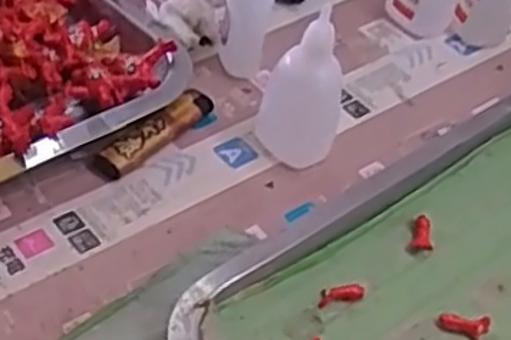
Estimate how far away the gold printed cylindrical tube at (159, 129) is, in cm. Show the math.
Edges: (97, 173), (206, 94)
True size ~ 7.4 cm
Apparent size = sqrt((206 - 97)**2 + (173 - 94)**2) = 135 px
Focal length ~ 840 px
Depth = focal length * true size / apparent size = 840 * 7.4 / 135 = 46.0 cm
